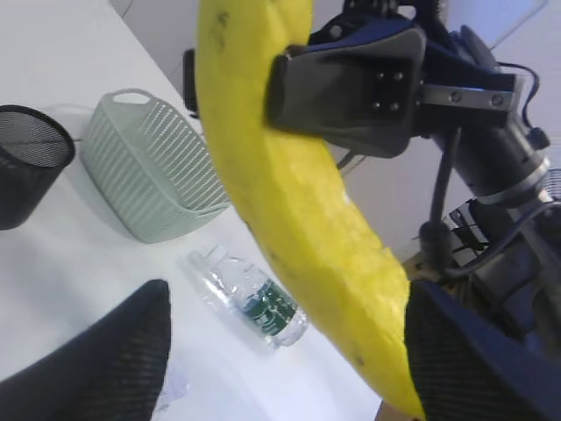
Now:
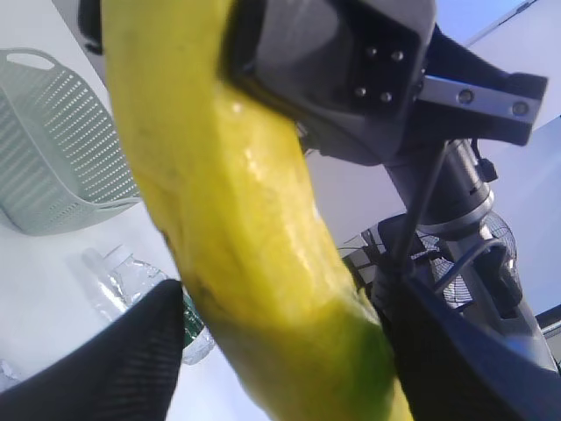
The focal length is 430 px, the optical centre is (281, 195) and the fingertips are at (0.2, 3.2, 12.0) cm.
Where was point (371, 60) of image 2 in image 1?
[380, 81]
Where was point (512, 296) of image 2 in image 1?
out of view
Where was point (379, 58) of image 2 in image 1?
[385, 80]
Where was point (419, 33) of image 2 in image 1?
[411, 59]
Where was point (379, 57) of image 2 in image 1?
[385, 79]
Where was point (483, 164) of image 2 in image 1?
[534, 133]
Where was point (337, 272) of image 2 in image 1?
[364, 237]
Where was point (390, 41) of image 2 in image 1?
[389, 67]
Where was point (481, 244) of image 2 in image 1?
[538, 207]
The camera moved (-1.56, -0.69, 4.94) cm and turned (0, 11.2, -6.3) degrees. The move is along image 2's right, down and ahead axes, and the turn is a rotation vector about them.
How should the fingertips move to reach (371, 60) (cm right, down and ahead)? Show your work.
In image 1: (380, 81)
Lens distortion: small
Without the rotation = (380, 81) rotated by (0, -11.2, 6.3) degrees = (306, 91)
Disparity in x = 306 - 371 = -65 px
Pixels from centre = 306 - 281 = 25 px
Depth = (focal length * move right - pixels from centre * move ahead) / disparity = (430 * (-1.56) - 25 * 4.94) / (-65) = (-670.8 - 123.5) / (-65) = -794.3 / (-65) = 12.2 cm
Right of the camera = (x - centre x) * depth / focal length = (371 - 281) * 12.2 / 430 = 2.6 cm
Down from the camera = (y - centre y) * depth / focal length = (60 - 195) * 12.2 / 430 = -3.8 cm
Offset = (right, down, depth) - fingertips = (2.6, -3.8, 12.2) - (0.2, 3.2, 12.0) = (2.4, -7.0, 0.2) cm
Would closing now pinch that exact spot? no
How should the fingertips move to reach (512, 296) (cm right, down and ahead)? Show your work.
In image 1: out of view, so can't triangulate
Depth ~ 32.2 cm
Right of the camera ~ 17.1 cm
Down from the camera ~ 7.5 cm
Offset = (right, down, depth) - fingertips = (17.1, 7.5, 32.2) - (0.2, 3.2, 12.0) = (16.9, 4.3, 20.2) cm
Would closing now pinch that exact spot? no
